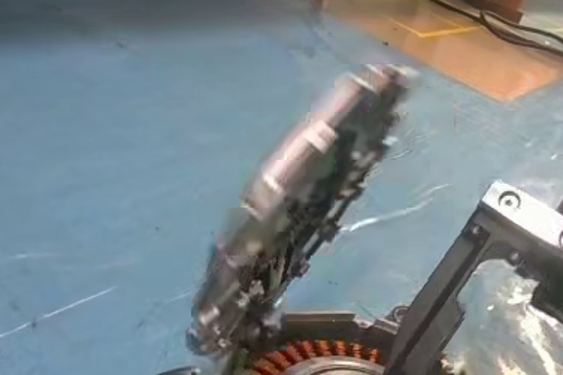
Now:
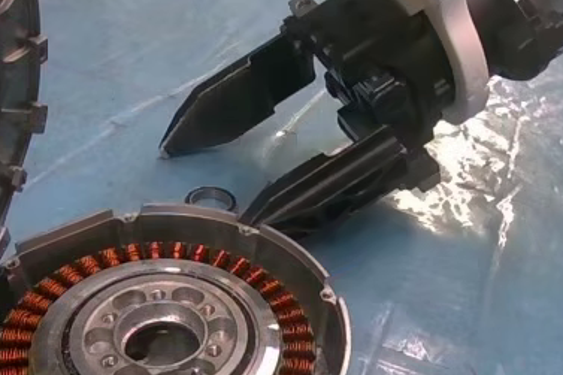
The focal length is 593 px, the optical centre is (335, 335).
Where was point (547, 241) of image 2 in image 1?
out of view
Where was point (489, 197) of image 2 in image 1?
out of view
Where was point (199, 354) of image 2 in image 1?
out of view
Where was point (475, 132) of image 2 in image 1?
out of view
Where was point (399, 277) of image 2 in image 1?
out of view
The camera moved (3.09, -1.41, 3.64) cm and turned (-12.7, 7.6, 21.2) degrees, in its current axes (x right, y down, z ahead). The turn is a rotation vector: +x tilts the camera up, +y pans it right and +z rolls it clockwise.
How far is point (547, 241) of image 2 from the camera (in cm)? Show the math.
Same point in image 1: out of view, so can't triangulate
Estimated depth ≈ 25.9 cm
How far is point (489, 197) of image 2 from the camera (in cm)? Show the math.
Same point in image 1: out of view, so can't triangulate
Estimated depth ≈ 27.4 cm
